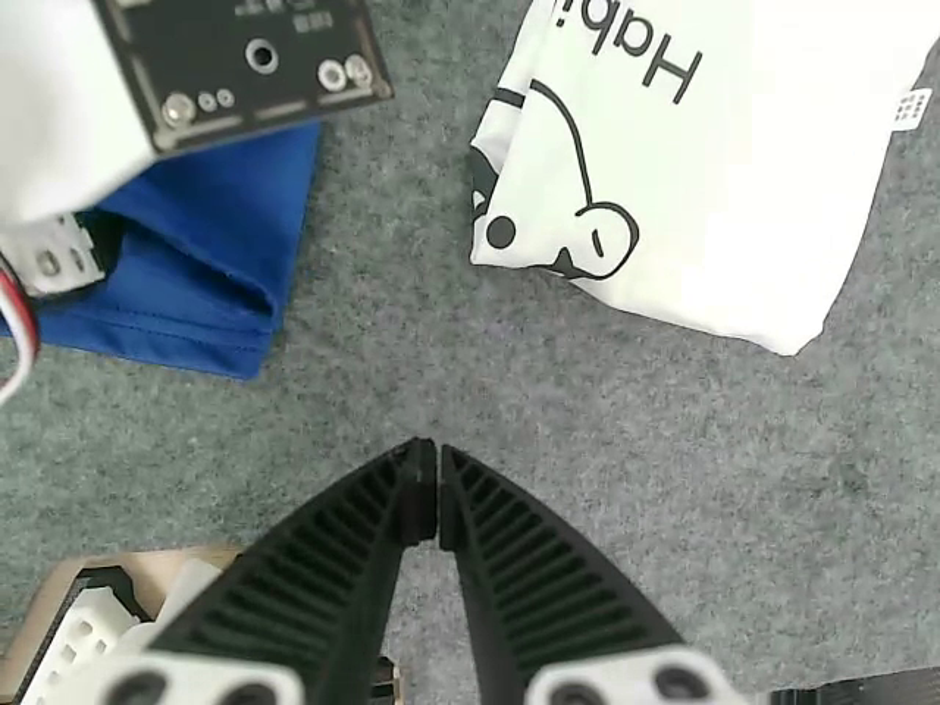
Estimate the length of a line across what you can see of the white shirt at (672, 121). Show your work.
True span: about 14.2 cm
Opposite edges: (505, 68), (876, 186)
Span in the image = sqrt((876 - 505)^2 + (186 - 68)^2) = 389 px
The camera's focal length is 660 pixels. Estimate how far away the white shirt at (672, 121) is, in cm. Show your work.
Depth = focal length * true span / span in the image = 660 * 14.2 / 389 = 24.1 cm
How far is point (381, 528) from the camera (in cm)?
10.4
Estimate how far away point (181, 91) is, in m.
0.094
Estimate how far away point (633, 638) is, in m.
0.082
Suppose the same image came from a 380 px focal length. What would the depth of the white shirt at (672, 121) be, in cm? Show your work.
Depth = focal length * true span / span in the image = 380 * 14.2 / 389 = 13.9 cm
